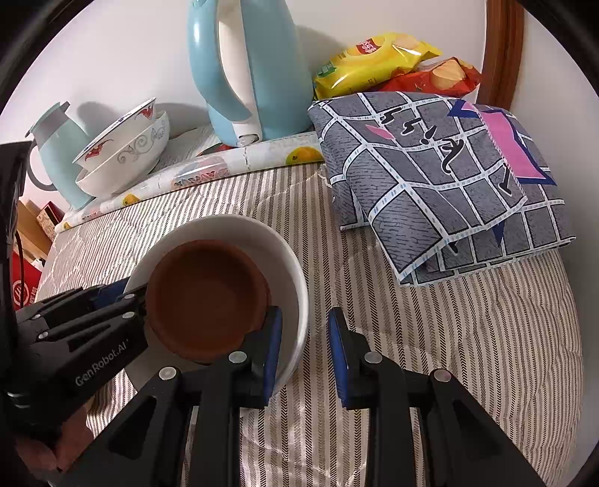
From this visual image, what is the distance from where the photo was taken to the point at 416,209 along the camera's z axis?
118 millimetres

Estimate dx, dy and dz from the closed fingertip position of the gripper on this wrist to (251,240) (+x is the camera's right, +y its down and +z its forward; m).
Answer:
(-0.033, -0.046, 0.007)

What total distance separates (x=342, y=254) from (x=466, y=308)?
0.108 meters

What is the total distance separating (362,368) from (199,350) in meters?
0.085

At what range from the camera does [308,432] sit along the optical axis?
116 mm

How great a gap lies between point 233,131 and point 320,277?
0.199m

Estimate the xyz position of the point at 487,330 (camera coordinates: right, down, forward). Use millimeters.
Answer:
(140, 57, 128)

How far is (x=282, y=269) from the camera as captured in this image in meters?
0.123

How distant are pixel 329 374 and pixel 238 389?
0.285 feet

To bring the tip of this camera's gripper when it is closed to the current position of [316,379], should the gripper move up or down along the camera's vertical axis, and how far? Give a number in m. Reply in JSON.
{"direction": "down", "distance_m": 0.044}

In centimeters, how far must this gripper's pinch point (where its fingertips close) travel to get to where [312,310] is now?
3.0

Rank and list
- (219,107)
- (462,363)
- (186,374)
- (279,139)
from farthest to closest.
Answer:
(279,139)
(219,107)
(462,363)
(186,374)

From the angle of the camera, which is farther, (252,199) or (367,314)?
(252,199)

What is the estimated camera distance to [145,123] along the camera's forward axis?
23.8 cm

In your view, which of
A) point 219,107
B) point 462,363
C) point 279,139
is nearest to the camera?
point 462,363

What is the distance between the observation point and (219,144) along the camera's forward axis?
0.974 ft

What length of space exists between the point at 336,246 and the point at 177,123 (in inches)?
15.85

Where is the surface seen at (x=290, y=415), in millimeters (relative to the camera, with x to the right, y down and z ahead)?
(-9, 104, 124)

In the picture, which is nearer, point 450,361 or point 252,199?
point 450,361

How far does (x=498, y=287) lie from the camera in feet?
0.468

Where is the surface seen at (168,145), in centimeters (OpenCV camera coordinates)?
(-25.3, -20.5, 33.8)

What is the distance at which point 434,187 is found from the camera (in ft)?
0.473

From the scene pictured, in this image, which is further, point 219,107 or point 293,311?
point 219,107

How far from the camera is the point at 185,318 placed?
114mm

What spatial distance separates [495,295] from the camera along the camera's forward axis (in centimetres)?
14.0

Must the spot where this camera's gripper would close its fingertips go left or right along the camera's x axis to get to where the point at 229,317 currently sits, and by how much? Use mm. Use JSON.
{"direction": "left", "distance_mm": 42}

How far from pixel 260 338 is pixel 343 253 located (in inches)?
4.24
